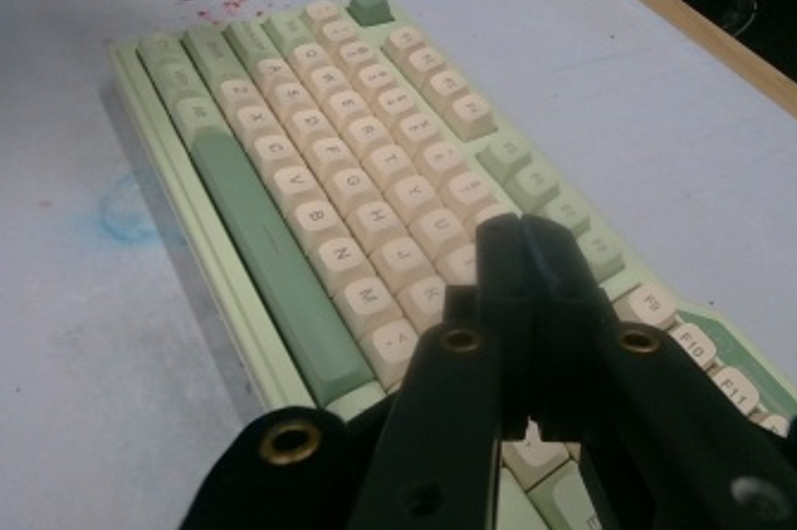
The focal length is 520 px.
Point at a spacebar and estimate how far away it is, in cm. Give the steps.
Location: (322, 345)
Opposite edges: (253, 275), (299, 249)
Apparent span = sqrt((299 - 253)^2 + (275 - 249)^2) = 53 px
Actual span: about 1.7 cm
Depth = focal length * actual span / apparent span = 520 * 1.7 / 53 = 16.7 cm
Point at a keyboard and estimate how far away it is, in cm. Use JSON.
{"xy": [339, 155], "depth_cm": 20.4}
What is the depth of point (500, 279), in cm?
8.8
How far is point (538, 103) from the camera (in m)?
0.312
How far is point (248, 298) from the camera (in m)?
0.168
